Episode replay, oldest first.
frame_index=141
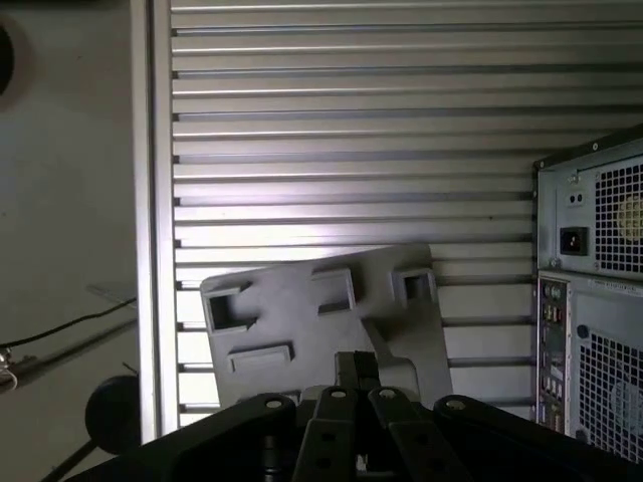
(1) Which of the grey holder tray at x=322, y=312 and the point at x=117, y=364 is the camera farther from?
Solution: the point at x=117, y=364
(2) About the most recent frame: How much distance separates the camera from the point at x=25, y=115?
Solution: roughly 118.0cm
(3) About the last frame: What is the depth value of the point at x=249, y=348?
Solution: roughly 36.7cm
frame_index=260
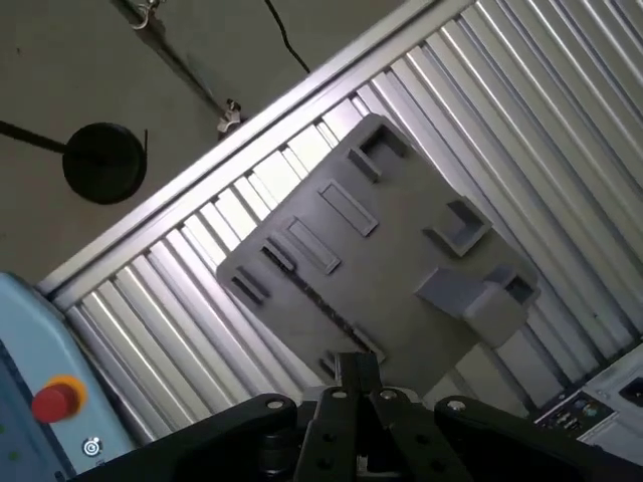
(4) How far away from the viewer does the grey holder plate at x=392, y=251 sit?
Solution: roughly 35.5cm
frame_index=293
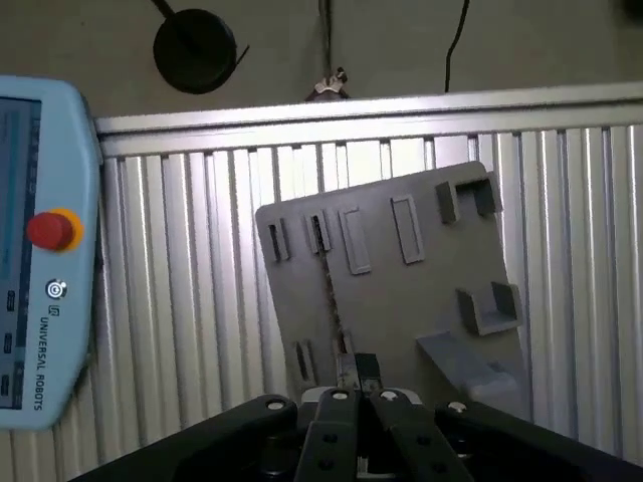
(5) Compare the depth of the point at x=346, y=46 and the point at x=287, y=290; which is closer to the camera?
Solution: the point at x=287, y=290
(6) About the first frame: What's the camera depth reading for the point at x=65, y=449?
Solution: roughly 121.1cm
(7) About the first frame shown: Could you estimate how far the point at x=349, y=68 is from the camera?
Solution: roughly 36.8cm
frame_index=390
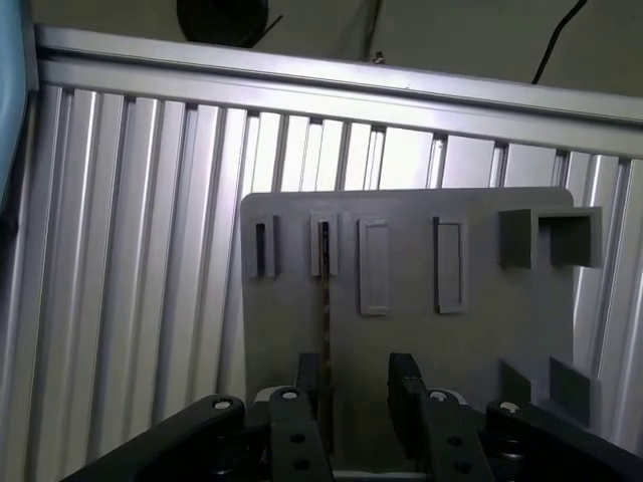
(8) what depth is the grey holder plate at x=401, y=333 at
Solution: roughly 24.5cm
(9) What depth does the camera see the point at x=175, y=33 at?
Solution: roughly 104.8cm
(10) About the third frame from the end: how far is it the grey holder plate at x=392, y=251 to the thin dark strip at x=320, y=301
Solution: roughly 7.8cm
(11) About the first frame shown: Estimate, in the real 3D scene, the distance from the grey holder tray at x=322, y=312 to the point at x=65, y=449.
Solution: roughly 130.7cm
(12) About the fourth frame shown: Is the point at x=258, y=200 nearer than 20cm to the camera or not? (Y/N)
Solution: N
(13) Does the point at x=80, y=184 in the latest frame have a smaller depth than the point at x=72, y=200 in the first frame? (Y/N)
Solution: Y
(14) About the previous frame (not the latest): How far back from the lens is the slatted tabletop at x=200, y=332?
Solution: roughly 35.9cm
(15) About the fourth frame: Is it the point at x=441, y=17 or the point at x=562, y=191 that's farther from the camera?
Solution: the point at x=441, y=17
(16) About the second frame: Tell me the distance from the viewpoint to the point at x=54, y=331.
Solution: roughly 33.3cm
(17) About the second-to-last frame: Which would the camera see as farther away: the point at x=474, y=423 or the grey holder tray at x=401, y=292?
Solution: the grey holder tray at x=401, y=292
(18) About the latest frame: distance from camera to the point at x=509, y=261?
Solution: roughly 23.3cm
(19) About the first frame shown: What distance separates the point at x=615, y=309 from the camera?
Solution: roughly 26.8cm
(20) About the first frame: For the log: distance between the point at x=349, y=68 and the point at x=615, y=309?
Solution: roughly 29.0cm
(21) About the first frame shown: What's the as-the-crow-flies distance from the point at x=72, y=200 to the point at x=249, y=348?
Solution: roughly 109.3cm
